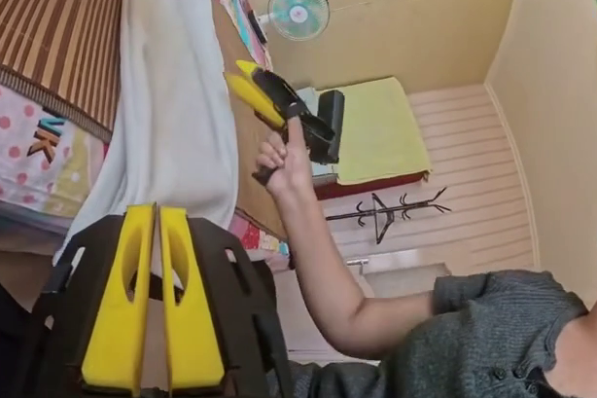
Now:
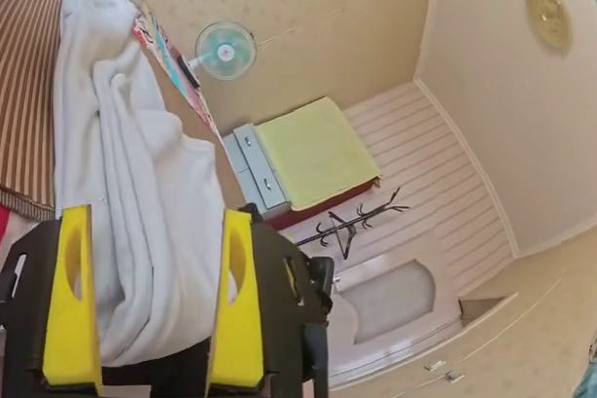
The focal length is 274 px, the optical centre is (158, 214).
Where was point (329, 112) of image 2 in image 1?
[393, 93]
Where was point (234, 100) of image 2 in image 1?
[301, 62]
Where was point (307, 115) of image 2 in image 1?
[371, 91]
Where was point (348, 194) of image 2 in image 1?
[395, 180]
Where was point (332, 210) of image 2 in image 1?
[375, 192]
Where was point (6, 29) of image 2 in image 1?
out of view
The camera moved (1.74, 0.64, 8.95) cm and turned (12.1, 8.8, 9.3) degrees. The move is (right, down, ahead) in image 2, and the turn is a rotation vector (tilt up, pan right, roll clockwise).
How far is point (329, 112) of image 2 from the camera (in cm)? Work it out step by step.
Same point in image 1: (393, 93)
Lens distortion: too large to triangulate
Estimated depth ≈ 227.2 cm
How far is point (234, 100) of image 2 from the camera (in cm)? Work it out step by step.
Same point in image 1: (301, 62)
Lens distortion: too large to triangulate
Estimated depth ≈ 224.0 cm
